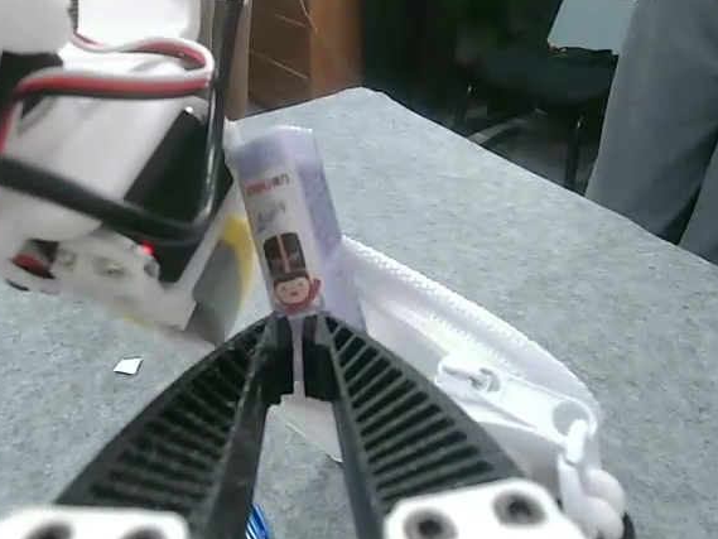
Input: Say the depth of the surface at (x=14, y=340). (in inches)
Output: 15.0 in
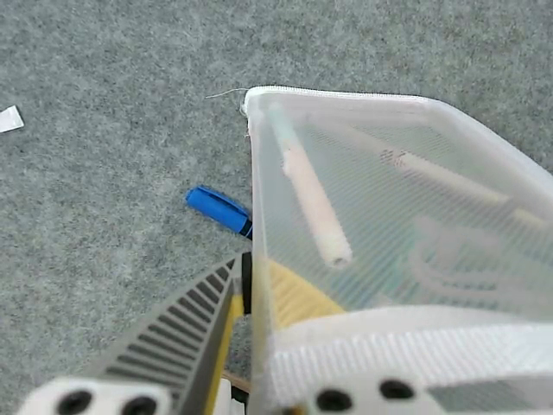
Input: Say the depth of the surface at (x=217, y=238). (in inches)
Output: 9.4 in
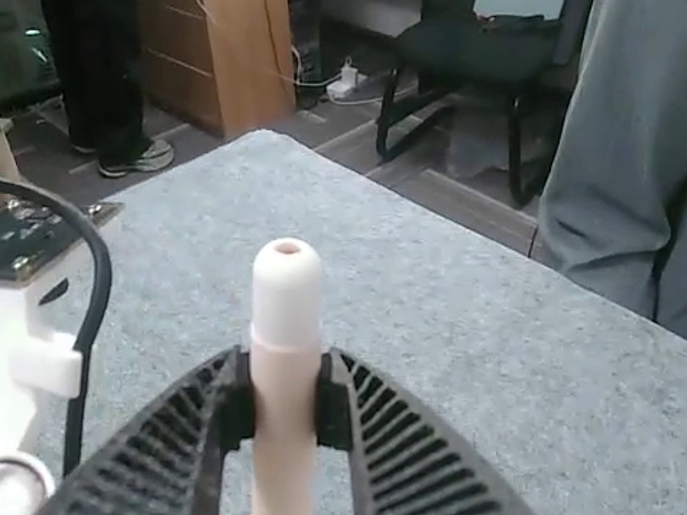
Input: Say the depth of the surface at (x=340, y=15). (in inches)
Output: 82.0 in
